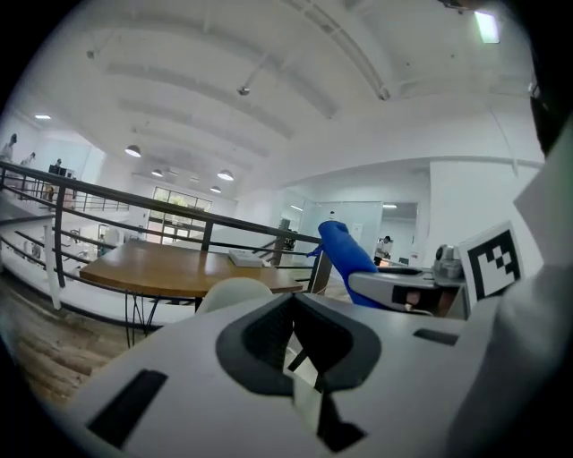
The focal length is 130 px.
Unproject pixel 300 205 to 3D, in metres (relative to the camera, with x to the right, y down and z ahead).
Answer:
(0.387, -0.799, 4.621)

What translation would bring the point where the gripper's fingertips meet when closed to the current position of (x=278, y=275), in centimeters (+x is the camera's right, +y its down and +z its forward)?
(-7.2, 23.7, 69.9)

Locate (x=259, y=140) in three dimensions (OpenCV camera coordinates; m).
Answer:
(-0.863, -2.525, 3.454)

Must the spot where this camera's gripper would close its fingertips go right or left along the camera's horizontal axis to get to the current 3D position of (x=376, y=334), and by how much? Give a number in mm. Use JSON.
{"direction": "right", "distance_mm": 32}

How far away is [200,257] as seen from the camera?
29.90 inches

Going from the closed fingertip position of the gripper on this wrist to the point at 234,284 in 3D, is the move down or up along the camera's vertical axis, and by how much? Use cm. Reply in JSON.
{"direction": "down", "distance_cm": 16.0}

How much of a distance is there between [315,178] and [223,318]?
9.008 feet

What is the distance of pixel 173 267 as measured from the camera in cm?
49.5

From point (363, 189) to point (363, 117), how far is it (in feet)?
6.666

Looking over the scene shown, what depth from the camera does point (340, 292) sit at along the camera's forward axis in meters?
2.636

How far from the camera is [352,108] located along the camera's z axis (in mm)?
1833

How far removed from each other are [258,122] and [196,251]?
343.4 centimetres

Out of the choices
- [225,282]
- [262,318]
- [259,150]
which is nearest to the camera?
[262,318]

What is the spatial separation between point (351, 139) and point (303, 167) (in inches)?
44.99

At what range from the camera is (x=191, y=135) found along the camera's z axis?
313.7cm

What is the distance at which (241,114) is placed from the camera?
2.584 metres

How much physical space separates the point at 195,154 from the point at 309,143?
4.140 metres

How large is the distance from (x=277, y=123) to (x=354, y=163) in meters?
2.296

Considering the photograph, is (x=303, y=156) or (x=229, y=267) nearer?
(x=229, y=267)

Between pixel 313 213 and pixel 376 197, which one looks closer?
pixel 376 197

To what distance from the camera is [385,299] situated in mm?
113

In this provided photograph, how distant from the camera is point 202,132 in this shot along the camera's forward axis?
307.4 centimetres

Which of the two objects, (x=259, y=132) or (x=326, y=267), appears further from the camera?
(x=259, y=132)

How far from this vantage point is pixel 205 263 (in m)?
0.682

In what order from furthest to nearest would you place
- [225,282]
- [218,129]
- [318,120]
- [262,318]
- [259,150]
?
[259,150] → [218,129] → [318,120] → [225,282] → [262,318]

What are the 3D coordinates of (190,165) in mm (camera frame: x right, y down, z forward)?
(-3657, -2349, 4085)

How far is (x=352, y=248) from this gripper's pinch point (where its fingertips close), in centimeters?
10.1
